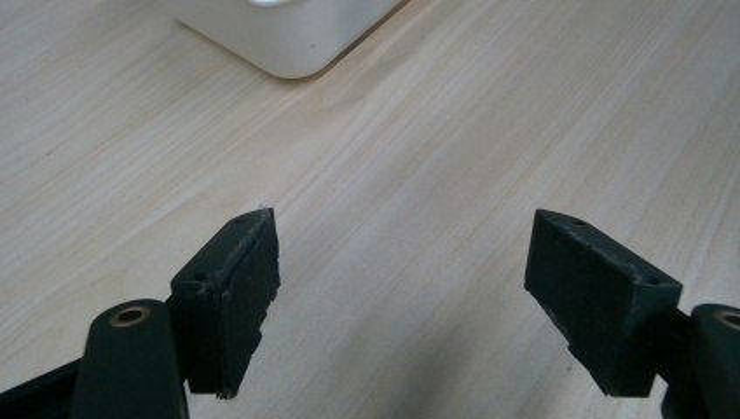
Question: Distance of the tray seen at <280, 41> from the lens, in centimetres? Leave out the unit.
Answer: 17.7

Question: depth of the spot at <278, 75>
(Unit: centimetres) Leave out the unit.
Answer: 19.6

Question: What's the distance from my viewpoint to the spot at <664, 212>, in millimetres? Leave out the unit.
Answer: 148

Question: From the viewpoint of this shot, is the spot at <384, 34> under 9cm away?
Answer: no

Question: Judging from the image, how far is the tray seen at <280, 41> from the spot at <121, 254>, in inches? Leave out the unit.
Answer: 4.7

